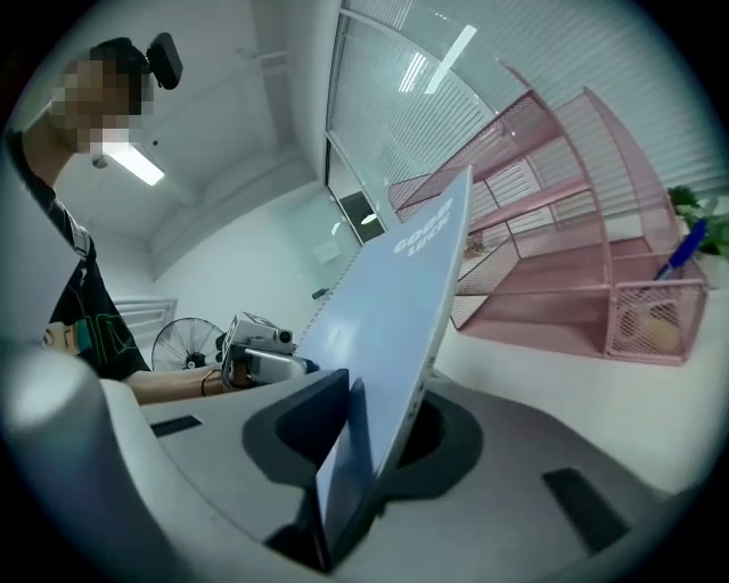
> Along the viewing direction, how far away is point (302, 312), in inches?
approximately 81.7 in
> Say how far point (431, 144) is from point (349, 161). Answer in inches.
approximately 36.5 in
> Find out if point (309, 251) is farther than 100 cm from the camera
yes
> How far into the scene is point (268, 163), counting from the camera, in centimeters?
approximately 209.2 cm
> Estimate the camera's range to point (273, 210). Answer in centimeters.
approximately 206.4 cm
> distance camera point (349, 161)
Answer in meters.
approximately 1.299 m
